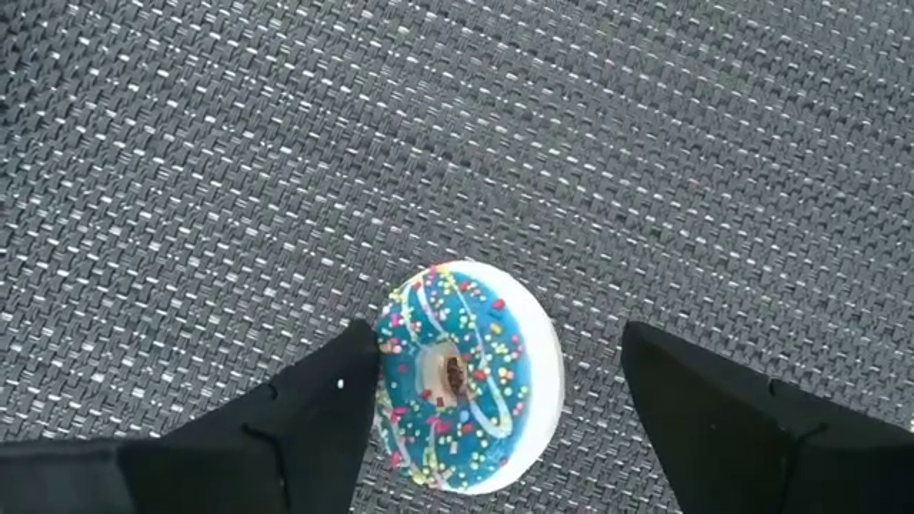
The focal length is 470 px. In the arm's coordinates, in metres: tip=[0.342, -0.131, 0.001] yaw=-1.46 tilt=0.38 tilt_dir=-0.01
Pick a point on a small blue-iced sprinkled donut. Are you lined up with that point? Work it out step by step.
Small blue-iced sprinkled donut: at (464, 379)
Spot straight below the gripper: (502, 339)
Error right in the picture ≈ -0.009 m
Error up in the picture ≈ -0.007 m
Picture right, in the arm's axes = (cos(yaw), sin(yaw)) = (cos(-1.46), sin(-1.46)) = (0.111, -0.994)
Picture up, in the arm's axes = (-sin(yaw), cos(yaw)) = (0.994, 0.111)
Move = error right × picture right + error up × picture up = -0.009 × (0.111, -0.994) + (-0.007) × (0.994, 0.111) = (-0.008, 0.008) m
New position = tip + move = (0.342, -0.131) + (-0.008, 0.008) = (0.334, -0.123) m
Distance to move = √((-0.008)² + 0.008²) = 0.011 m
Lined up (within 0.02 m)? 0.011 < 0.02, so yes
